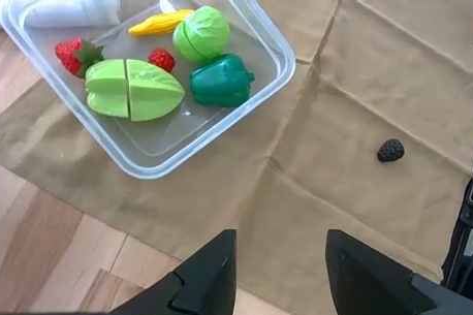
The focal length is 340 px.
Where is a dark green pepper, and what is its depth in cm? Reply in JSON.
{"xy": [221, 79], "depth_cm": 29.2}
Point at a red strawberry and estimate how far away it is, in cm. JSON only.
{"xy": [80, 55], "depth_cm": 27.3}
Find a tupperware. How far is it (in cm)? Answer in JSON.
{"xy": [148, 146], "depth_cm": 30.4}
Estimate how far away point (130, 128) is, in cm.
30.3
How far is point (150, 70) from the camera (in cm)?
28.1
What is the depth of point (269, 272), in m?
0.316
